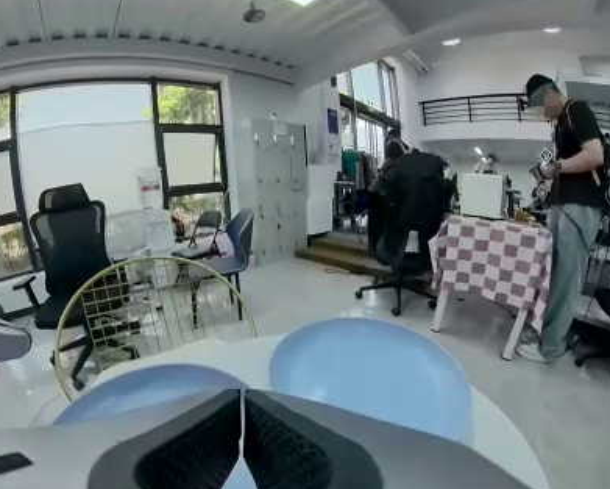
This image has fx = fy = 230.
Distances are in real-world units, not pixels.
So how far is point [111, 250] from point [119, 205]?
About 1.01 m.
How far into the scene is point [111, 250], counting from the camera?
Roughly 1.54 m from the viewpoint.
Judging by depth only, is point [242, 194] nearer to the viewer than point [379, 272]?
No.
